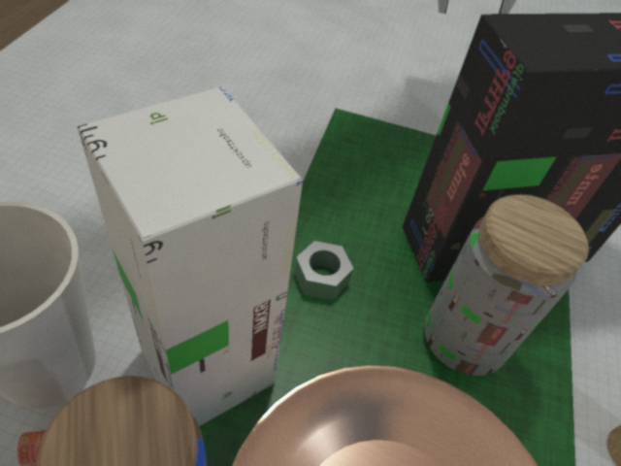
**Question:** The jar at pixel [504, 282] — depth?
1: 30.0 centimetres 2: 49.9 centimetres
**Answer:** 1: 30.0 centimetres

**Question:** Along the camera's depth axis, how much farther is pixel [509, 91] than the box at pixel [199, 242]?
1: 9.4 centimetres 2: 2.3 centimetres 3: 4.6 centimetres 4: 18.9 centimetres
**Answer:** 1: 9.4 centimetres

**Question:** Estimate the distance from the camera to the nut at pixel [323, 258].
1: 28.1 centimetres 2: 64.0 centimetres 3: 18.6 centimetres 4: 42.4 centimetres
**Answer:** 4: 42.4 centimetres

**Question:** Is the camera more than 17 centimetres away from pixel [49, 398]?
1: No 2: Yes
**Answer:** 2: Yes

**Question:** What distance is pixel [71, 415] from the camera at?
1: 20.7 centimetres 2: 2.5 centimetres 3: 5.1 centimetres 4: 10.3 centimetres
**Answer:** 1: 20.7 centimetres

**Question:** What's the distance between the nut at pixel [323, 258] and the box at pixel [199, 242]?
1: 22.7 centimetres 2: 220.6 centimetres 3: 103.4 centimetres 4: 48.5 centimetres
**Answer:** 1: 22.7 centimetres

